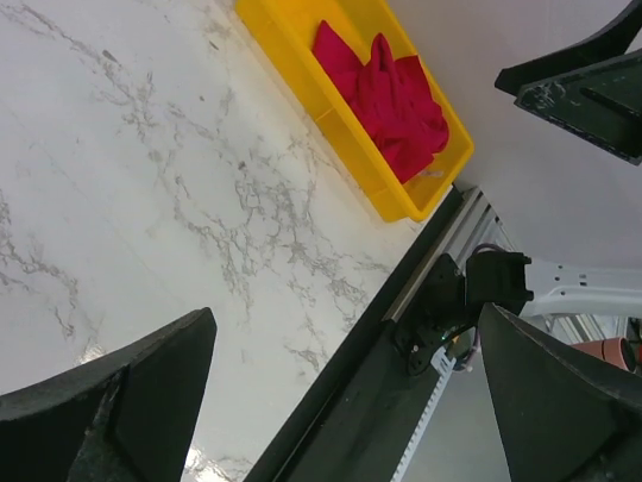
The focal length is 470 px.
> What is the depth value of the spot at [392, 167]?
Somewhere near 66.6 cm.
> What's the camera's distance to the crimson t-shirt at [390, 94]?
67.5 cm, roughly.
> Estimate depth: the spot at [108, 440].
Around 8.6 cm.
